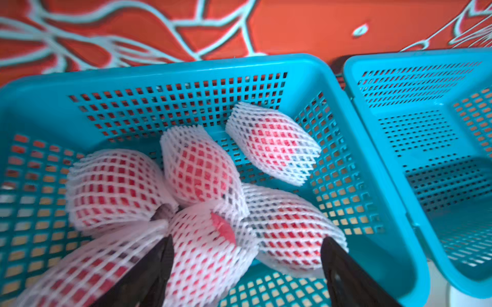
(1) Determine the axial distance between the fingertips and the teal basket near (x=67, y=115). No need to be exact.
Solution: ~13 cm
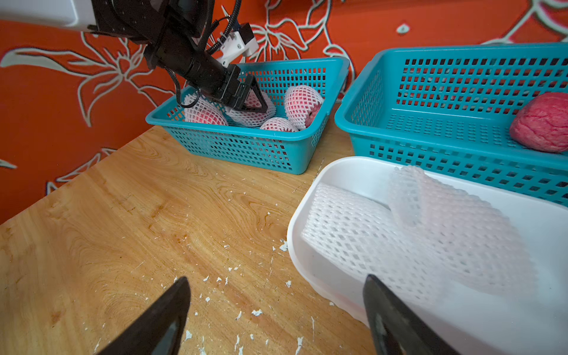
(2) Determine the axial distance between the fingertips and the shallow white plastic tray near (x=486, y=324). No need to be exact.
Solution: ~4 cm
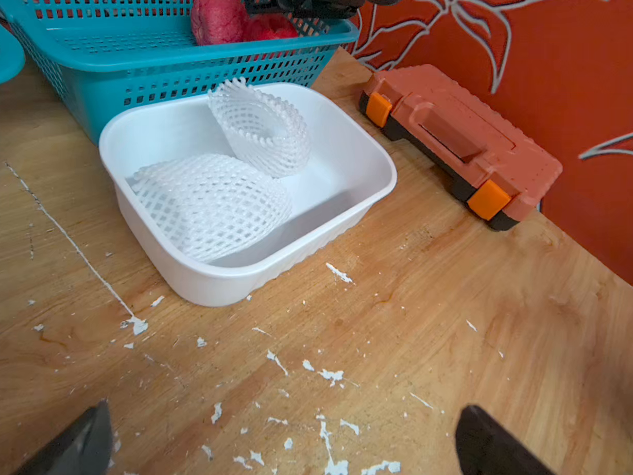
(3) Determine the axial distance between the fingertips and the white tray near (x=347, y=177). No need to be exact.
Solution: ~31 cm
